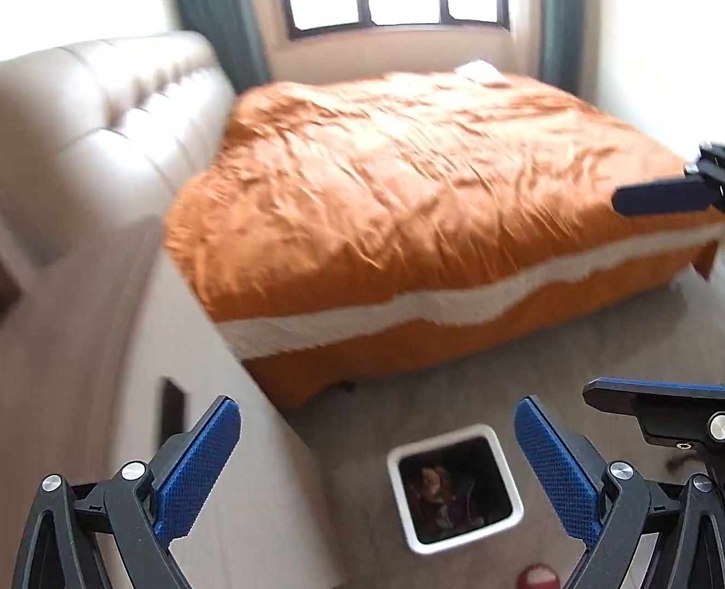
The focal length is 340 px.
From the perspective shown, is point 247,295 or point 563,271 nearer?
point 247,295

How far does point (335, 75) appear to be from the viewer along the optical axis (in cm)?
183.8

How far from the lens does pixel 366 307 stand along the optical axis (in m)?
0.628

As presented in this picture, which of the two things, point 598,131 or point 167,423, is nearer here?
point 167,423

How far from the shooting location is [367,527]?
2.308 ft

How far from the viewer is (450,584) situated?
565mm

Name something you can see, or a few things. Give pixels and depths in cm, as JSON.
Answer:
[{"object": "white bin", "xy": [456, 495], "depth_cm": 63.2}]

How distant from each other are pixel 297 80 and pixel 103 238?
80.21 inches

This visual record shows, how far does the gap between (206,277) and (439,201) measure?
0.504 m

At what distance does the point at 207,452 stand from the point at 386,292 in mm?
541

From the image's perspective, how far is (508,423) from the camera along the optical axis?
0.844 metres

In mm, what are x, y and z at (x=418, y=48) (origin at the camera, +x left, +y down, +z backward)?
(-349, -1622, -1776)

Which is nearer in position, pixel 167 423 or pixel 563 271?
pixel 167 423

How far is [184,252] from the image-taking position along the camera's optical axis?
0.618m

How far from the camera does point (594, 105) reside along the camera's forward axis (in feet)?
5.664

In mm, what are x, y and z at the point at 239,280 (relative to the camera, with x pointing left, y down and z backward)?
(227, -27, -598)

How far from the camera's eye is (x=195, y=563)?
16.1 cm

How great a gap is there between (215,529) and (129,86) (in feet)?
3.018
